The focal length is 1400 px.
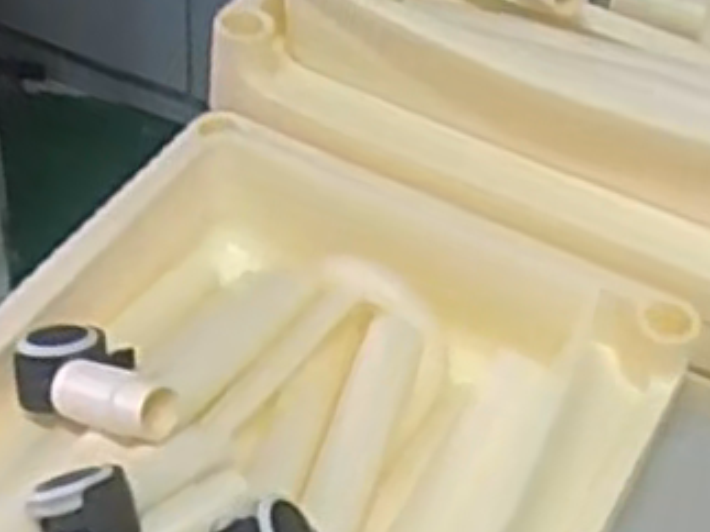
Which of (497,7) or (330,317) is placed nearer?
(330,317)

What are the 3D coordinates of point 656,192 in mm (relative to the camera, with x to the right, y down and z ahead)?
(179, -44, 839)

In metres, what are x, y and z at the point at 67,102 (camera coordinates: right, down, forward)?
(-0.435, -0.247, 2.120)

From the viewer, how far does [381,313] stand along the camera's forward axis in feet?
2.453

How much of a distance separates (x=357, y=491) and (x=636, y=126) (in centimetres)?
30.1

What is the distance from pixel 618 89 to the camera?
2.747ft

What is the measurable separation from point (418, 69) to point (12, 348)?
1.078 feet

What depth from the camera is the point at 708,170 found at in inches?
32.24

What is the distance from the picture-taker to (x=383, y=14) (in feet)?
2.836

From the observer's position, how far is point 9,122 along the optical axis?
207.8cm

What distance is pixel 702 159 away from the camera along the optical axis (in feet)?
2.692

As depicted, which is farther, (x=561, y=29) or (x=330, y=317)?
(x=561, y=29)

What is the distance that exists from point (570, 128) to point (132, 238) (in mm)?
273

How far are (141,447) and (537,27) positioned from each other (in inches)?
15.19

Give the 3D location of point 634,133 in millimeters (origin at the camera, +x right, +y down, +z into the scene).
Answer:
(165, -79, 835)

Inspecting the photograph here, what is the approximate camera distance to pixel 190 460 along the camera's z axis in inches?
24.77

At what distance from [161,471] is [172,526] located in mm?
25

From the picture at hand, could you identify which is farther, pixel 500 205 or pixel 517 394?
pixel 500 205

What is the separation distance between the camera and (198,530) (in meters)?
0.614

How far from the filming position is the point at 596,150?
0.848 meters

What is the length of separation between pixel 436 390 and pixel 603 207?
0.599 ft
